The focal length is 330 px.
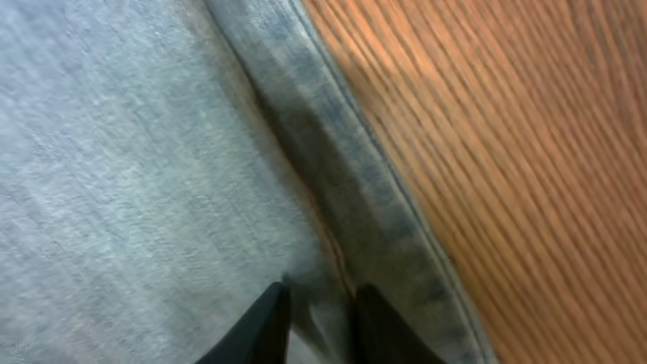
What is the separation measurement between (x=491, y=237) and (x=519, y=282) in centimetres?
2.1

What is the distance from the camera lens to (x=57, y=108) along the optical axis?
0.104 meters

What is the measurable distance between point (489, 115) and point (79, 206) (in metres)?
0.143

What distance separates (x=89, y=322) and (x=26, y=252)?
3.1 centimetres

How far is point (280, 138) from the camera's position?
10.9cm

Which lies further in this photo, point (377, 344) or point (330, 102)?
point (330, 102)

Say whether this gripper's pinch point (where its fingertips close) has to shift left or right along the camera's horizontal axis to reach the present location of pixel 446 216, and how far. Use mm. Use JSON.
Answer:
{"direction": "right", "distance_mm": 45}

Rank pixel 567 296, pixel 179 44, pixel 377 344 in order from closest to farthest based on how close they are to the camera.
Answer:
pixel 377 344, pixel 179 44, pixel 567 296

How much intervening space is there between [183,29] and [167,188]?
50mm

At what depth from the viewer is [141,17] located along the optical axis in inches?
3.95

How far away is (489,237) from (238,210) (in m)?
0.089

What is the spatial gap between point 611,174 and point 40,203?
197mm

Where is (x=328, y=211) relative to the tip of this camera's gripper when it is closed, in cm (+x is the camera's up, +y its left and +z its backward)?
(2.4, -0.3, -1.7)

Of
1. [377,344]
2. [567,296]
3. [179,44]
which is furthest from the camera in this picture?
[567,296]

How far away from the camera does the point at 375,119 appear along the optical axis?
0.113 meters

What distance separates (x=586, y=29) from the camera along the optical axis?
110mm

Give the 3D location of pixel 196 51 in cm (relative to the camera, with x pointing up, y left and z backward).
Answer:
(4.0, 3.8, -10.1)

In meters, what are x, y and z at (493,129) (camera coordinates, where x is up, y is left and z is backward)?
(0.018, -0.060, -0.114)

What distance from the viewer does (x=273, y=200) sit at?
4.20 inches

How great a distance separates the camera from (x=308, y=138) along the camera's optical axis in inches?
4.32

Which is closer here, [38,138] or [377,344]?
[377,344]

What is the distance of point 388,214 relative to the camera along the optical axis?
0.369 feet

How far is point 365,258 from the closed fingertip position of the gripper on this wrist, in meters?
0.025

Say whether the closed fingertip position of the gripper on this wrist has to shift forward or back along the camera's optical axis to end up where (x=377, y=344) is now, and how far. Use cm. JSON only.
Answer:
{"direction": "back", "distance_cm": 3.0}

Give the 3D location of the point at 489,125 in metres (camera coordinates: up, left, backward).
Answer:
(0.019, -0.059, -0.114)

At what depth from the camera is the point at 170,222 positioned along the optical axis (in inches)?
4.22

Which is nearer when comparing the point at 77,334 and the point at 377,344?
the point at 377,344
